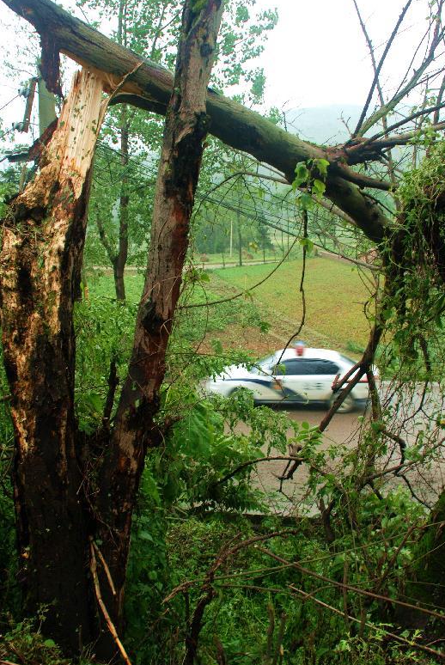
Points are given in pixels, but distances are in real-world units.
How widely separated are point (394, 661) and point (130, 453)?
5.76 ft

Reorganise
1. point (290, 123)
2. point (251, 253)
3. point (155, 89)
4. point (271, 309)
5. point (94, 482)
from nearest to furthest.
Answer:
1. point (94, 482)
2. point (155, 89)
3. point (251, 253)
4. point (290, 123)
5. point (271, 309)

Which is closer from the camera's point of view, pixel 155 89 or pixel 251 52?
pixel 155 89

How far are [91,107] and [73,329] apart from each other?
141 cm

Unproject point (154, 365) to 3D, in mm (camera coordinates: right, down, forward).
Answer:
(-372, 180, 2995)

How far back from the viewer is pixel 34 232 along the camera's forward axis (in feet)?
9.79

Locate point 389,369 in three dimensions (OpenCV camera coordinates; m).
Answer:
(1.33, 0.29, 4.36)

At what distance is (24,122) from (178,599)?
138 inches

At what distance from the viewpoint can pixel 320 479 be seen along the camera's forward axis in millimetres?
3986

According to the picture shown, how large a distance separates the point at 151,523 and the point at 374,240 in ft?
9.27

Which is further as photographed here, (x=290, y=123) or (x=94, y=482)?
(x=290, y=123)

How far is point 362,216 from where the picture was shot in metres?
4.40

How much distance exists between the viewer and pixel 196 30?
3.17 metres

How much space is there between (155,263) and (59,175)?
0.76 meters

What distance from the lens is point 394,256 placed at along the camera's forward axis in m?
4.20

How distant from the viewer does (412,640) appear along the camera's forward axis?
108 inches

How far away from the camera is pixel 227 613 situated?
441 centimetres

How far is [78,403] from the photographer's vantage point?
3.32m

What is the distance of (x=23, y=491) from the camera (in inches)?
112

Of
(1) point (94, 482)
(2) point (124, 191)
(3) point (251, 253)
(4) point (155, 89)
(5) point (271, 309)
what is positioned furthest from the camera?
(5) point (271, 309)

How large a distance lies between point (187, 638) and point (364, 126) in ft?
13.3

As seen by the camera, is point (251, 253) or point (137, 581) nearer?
point (137, 581)

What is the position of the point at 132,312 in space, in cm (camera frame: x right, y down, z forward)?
(-77, -17, 469)
